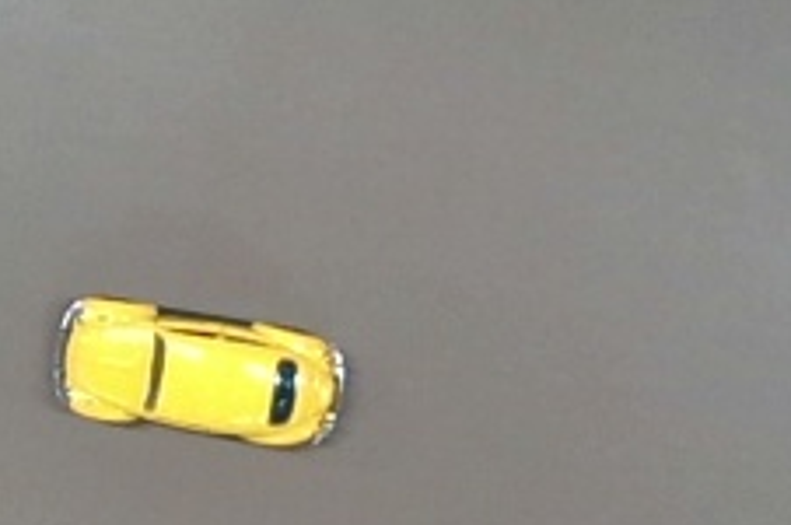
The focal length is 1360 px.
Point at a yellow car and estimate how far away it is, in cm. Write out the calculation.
Location: (138, 362)
Endpoints: (56, 351), (342, 398)
Apparent size = √((342 − 56)² + (398 − 351)²) = 290 px
True size ≈ 11.3 cm
Distance = focal length × true size ÷ apparent size = 1360 × 11.3 ÷ 290 = 53.0 cm
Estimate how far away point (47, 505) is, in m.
0.557
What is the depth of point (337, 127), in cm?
54.1
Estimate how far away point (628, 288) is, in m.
0.550
